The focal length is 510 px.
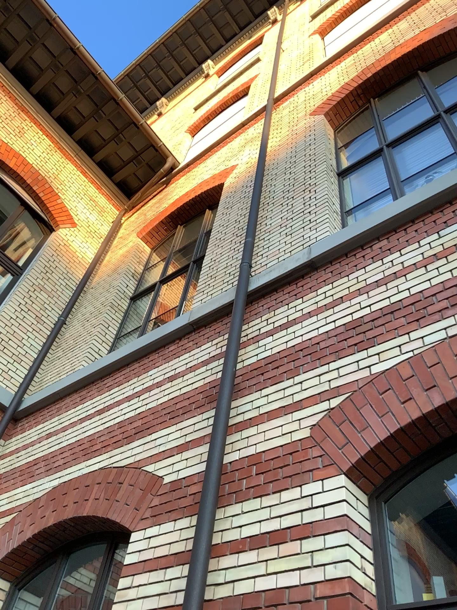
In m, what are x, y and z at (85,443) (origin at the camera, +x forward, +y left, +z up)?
(4.52, 1.27, -1.29)

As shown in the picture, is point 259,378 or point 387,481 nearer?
point 387,481

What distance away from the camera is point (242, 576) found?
249 cm

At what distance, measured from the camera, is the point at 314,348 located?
3.36m

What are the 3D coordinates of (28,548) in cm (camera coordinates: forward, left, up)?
(409, 161, -201)

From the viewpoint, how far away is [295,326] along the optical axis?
3645mm

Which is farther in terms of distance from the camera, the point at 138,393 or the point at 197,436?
the point at 138,393

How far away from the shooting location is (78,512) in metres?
3.87

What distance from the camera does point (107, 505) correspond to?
370 cm

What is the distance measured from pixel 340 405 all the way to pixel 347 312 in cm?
75

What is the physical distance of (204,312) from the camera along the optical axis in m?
4.64

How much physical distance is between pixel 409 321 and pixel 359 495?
3.41 ft

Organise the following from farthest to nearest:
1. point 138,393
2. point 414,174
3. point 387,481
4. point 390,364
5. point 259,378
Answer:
point 414,174 → point 138,393 → point 259,378 → point 390,364 → point 387,481

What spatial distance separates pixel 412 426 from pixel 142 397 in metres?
2.50

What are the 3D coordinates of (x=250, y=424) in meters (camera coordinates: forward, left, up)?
(3.22, -0.14, -0.80)

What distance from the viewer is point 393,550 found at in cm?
275

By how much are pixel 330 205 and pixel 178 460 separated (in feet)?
8.83

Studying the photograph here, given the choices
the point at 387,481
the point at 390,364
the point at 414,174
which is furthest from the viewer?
the point at 414,174

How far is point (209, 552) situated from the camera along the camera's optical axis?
8.64ft

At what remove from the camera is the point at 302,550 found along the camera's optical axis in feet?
7.86

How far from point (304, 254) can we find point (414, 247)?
93 centimetres

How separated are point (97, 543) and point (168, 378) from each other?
56.0 inches
